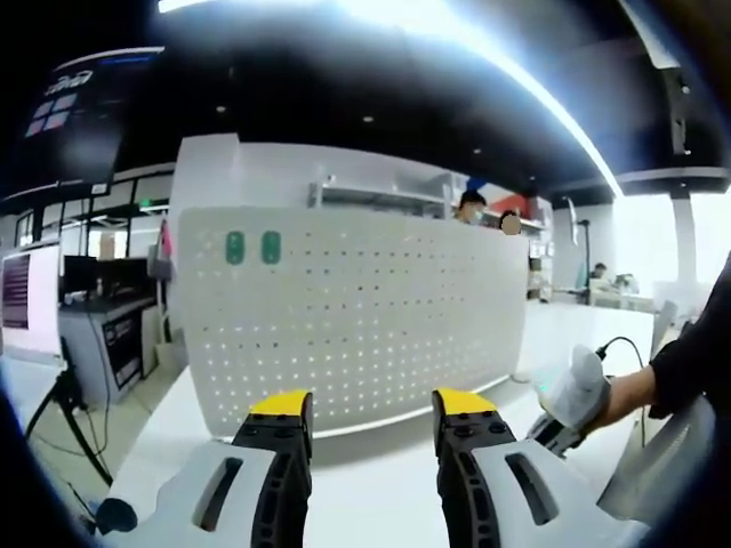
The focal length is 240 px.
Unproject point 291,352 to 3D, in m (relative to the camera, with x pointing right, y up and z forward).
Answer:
(-0.112, -0.106, 0.326)

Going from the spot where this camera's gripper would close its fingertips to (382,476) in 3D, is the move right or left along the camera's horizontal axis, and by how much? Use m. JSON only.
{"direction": "right", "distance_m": 0.021}

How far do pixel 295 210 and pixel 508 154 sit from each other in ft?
11.85

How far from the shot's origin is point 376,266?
14.46 inches

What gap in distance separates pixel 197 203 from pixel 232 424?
104.10 inches

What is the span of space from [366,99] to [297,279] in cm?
238.3

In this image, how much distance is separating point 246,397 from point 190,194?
2.71 meters

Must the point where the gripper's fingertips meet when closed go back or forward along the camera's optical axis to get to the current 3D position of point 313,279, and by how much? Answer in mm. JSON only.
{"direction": "forward", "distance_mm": 209}

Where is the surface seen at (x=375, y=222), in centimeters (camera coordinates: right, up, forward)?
(0.9, 8.6, 36.2)

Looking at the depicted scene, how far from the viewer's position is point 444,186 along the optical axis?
2729 millimetres

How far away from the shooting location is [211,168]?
2.10 meters

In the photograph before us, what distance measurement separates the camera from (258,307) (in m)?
0.31

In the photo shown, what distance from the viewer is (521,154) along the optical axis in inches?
105.02

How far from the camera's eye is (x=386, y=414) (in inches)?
15.44

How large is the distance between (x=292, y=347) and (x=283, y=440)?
0.28 m

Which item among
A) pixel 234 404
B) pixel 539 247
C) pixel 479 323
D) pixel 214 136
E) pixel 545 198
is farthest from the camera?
pixel 545 198

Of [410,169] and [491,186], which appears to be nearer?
[410,169]

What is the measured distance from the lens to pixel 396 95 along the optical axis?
1859mm

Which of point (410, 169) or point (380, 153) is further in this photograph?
point (410, 169)

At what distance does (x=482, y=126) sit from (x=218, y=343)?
3118 millimetres

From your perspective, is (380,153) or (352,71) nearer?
(352,71)

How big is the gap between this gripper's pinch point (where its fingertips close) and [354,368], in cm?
25.7

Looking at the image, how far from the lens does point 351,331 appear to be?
35.9 centimetres

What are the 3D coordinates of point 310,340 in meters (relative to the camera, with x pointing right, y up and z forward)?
(-0.086, -0.090, 0.336)

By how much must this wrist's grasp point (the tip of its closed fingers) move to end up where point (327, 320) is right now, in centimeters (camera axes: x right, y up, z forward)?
(-5.8, -1.0, 22.0)

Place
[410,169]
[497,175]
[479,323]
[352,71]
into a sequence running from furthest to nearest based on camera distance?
[497,175]
[410,169]
[352,71]
[479,323]

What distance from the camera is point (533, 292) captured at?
3.55 m
